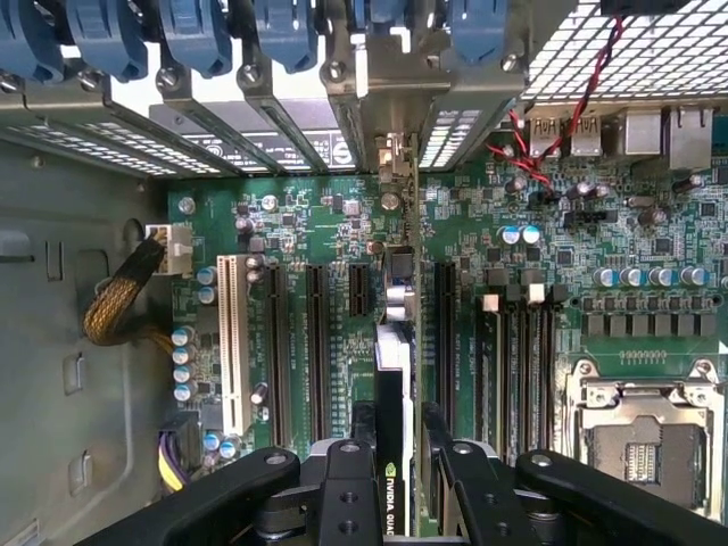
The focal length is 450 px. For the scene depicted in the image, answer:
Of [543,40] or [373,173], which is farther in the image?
[373,173]

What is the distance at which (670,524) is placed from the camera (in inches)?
3.13

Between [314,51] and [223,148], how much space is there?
7.6 centimetres

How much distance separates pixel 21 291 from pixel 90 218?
0.043 m

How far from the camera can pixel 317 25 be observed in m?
0.099

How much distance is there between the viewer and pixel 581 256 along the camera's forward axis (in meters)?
0.211

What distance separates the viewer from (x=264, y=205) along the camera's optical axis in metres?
0.218

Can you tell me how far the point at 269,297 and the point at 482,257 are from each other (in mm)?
104

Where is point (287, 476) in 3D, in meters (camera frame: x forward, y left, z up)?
(0.102, 0.018, -0.045)

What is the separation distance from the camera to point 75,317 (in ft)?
0.549

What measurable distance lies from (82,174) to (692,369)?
280 mm

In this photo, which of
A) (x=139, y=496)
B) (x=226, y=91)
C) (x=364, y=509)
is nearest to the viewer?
(x=364, y=509)

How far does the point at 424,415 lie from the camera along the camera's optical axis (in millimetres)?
145

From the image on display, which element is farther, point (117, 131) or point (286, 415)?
point (286, 415)

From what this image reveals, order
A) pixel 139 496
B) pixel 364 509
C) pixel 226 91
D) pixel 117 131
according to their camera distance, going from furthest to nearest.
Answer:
pixel 139 496 → pixel 117 131 → pixel 226 91 → pixel 364 509

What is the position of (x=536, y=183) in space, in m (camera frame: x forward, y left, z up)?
(0.209, -0.080, 0.044)

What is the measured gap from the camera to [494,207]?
212 millimetres

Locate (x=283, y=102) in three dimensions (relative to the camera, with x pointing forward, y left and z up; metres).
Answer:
(0.117, 0.021, 0.046)

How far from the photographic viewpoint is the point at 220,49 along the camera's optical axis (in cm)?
9.7

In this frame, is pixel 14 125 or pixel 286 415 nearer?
pixel 14 125

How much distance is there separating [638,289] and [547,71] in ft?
0.396

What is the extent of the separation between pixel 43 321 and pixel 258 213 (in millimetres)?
100

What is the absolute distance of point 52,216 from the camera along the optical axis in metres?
0.156
